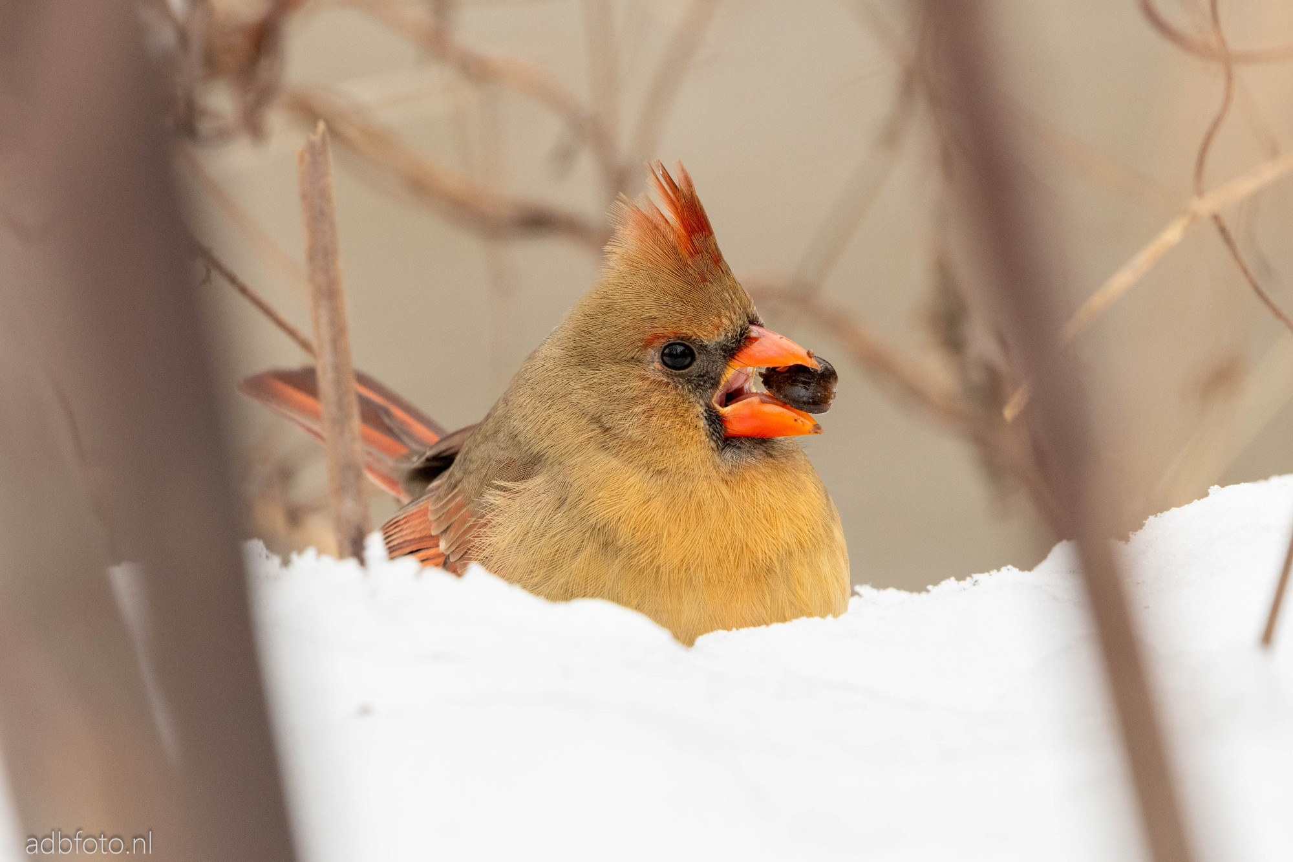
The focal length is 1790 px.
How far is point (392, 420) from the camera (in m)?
0.46
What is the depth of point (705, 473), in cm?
35.1
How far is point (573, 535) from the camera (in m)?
0.34
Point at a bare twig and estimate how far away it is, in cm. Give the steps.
Position in the image: (331, 346)
Edge pixels: (319, 121), (354, 555)
Span in the image = √((354 - 319)² + (555 - 121)²) = 435 px
Actual span ≈ 8.4 cm
Depth = focal length · actual span / span in the image = 1790 · 8.4 / 435 = 34.6 cm
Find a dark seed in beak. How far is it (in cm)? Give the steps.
Position in the image: (803, 385)
Edge pixels: (760, 378), (834, 388)
Span in the image = √((834 - 760)² + (388 - 378)²) = 75 px
Actual span ≈ 1.5 cm
Depth = focal length · actual span / span in the image = 1790 · 1.5 / 75 = 35.8 cm
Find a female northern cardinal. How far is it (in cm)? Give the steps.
Position in the image: (624, 448)
Edge pixels: (242, 386), (805, 458)
Span in the image = √((805 - 242)² + (458 - 386)²) = 568 px
Actual span ≈ 11.4 cm
Depth = focal length · actual span / span in the image = 1790 · 11.4 / 568 = 35.9 cm
